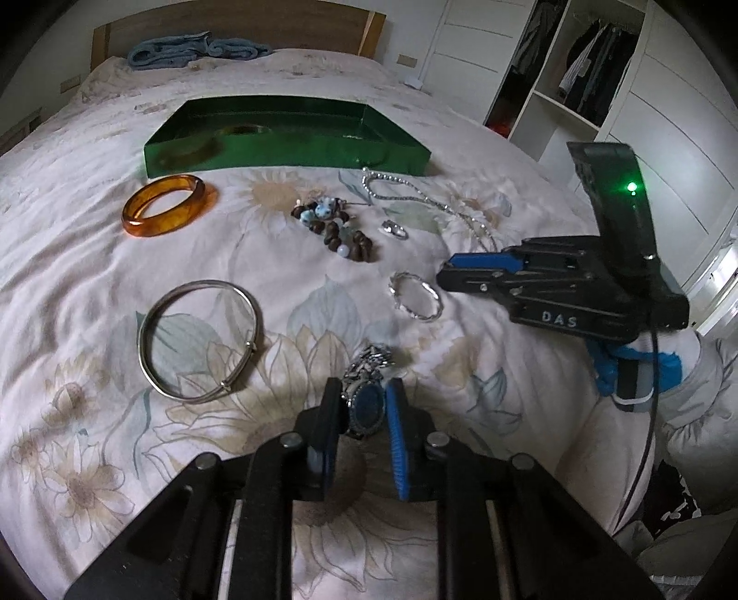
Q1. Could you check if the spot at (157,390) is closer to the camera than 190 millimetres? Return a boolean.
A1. true

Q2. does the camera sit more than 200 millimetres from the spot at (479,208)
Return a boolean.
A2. true

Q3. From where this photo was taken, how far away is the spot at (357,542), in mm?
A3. 87 millimetres

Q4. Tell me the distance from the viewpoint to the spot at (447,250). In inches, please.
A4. 8.4 inches

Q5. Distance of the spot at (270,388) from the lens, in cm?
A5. 12.0 centimetres

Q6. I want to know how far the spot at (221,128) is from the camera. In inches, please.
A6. 11.0 inches

